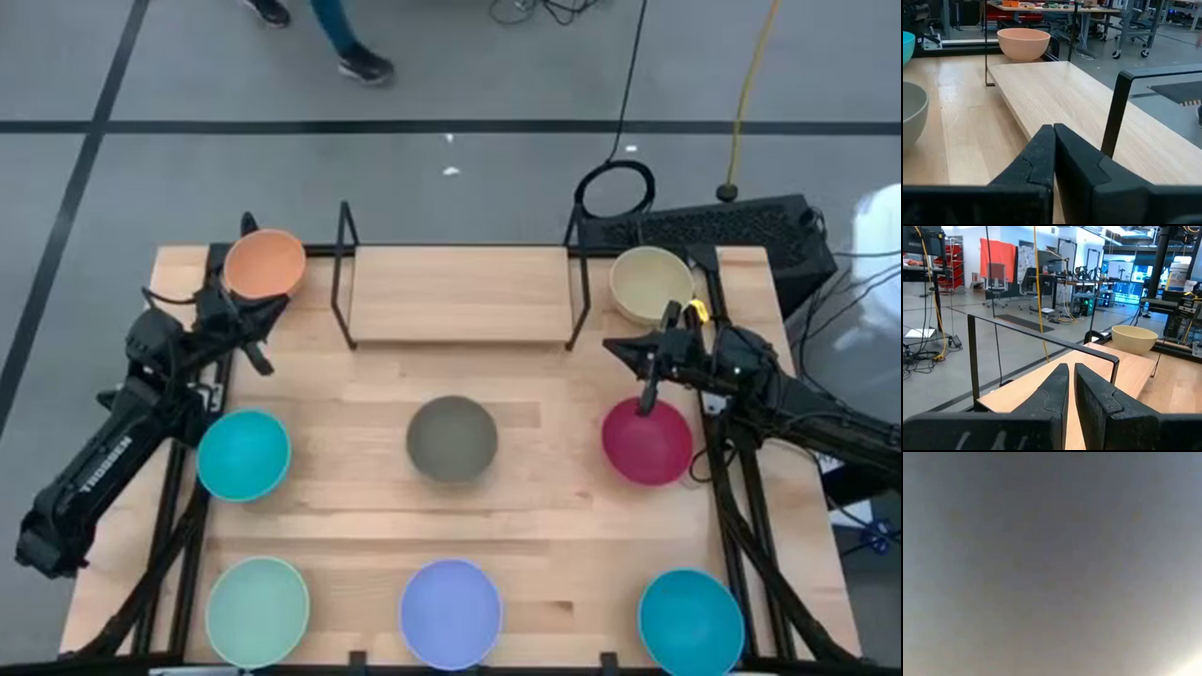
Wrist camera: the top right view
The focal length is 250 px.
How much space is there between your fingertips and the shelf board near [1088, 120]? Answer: 10.1 inches
